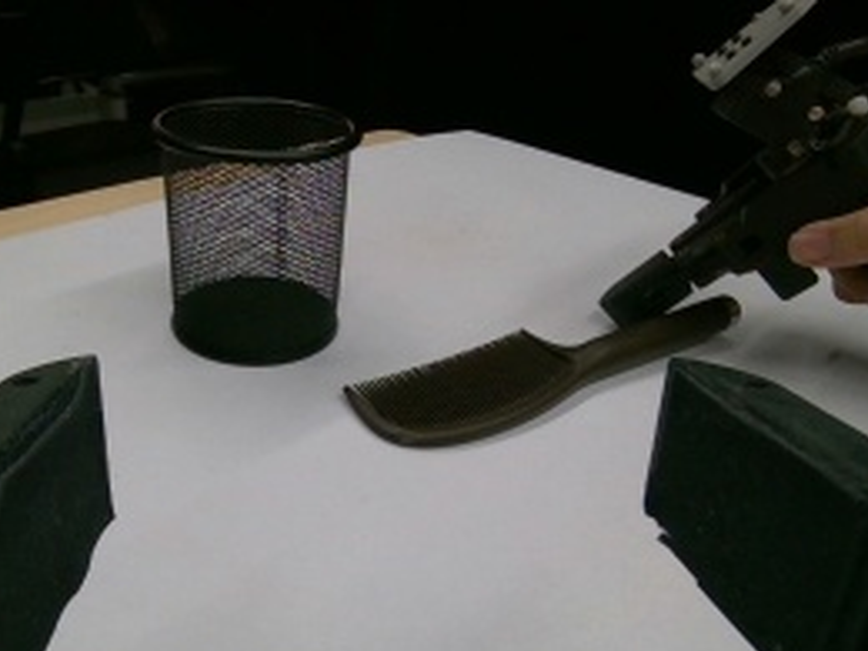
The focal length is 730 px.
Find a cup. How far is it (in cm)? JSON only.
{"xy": [248, 131], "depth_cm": 34.4}
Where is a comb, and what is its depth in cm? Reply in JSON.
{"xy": [472, 392], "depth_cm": 32.2}
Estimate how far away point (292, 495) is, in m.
0.267
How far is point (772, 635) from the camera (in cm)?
8.4
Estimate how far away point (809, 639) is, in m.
0.079
